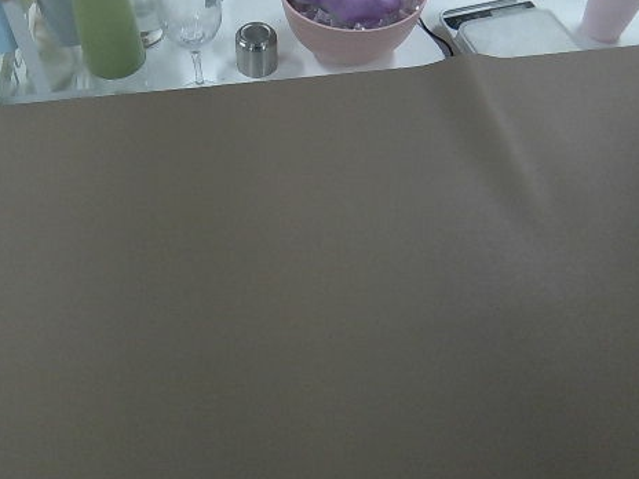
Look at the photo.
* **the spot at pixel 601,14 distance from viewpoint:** 890mm
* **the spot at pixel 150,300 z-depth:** 557mm
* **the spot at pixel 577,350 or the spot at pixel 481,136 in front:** the spot at pixel 577,350
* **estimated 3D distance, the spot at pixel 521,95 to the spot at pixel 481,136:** 82mm
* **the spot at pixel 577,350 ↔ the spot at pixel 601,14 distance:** 554mm
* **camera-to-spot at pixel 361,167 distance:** 650mm
